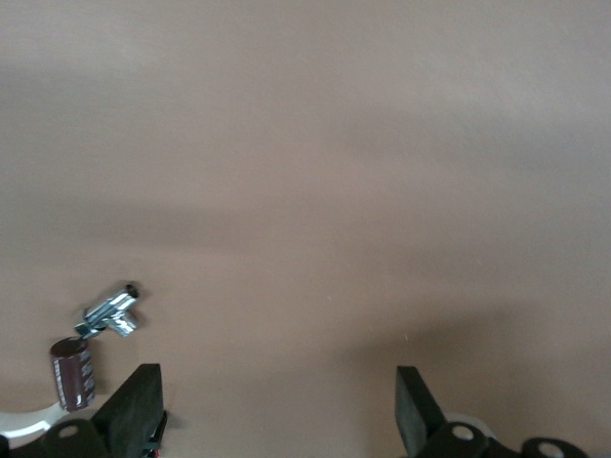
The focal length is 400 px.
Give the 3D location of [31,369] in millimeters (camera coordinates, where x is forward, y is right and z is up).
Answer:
(370, -261, -133)

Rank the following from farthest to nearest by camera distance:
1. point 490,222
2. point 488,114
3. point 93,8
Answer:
point 490,222 → point 488,114 → point 93,8

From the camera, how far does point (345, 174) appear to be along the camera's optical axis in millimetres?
319

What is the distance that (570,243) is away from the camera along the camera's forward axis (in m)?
0.347

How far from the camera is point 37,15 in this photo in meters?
0.274

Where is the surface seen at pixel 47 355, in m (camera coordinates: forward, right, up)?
(0.365, -0.241, -0.118)

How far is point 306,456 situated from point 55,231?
333mm

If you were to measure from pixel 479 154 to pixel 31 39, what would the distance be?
13.44 inches

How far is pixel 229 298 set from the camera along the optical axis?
352 mm

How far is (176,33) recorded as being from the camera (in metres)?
0.281

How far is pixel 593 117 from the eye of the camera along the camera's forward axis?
1.022ft

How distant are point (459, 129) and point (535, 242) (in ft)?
0.411

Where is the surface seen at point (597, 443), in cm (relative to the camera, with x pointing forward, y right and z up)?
(42.9, 31.9, -23.5)

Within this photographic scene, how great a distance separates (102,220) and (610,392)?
0.520 m

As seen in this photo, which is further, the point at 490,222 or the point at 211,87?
the point at 490,222

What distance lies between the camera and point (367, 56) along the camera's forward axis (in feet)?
0.954

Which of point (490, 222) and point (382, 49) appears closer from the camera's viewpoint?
point (382, 49)

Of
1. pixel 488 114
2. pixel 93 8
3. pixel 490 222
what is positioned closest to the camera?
pixel 93 8

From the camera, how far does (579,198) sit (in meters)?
0.334

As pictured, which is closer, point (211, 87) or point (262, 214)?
point (211, 87)

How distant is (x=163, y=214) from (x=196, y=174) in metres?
0.044

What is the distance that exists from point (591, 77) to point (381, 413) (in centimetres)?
34.9

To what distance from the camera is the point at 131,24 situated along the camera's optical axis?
27.8 cm
